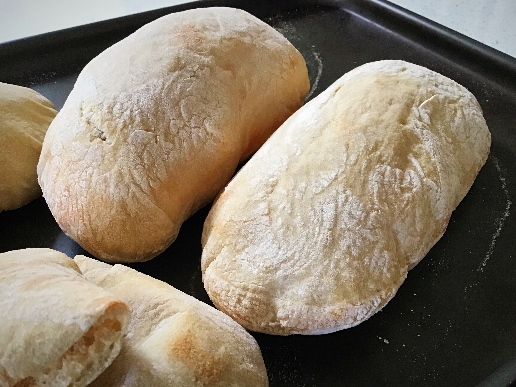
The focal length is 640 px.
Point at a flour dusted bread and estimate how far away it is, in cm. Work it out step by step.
Position in the image: (344, 201)
Edges: (228, 314), (459, 85)
Apparent size = √((459 − 228)² + (314 − 85)²) = 325 px
True size ≈ 15.5 cm
Distance from the camera = focal length × true size / apparent size = 640 × 15.5 / 325 = 30.5 cm
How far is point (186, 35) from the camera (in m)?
0.349
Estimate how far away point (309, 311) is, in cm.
28.5
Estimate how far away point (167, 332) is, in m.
0.261
